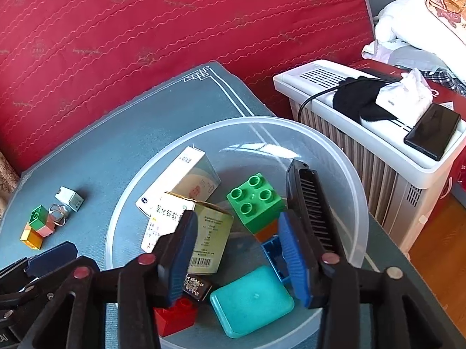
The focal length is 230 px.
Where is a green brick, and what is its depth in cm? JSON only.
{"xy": [255, 201], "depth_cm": 15.6}
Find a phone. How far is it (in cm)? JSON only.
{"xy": [425, 137], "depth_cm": 28.4}
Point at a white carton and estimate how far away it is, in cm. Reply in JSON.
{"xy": [191, 177], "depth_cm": 19.3}
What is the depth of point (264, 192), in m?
0.154
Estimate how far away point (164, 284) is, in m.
0.066
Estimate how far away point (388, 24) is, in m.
0.724
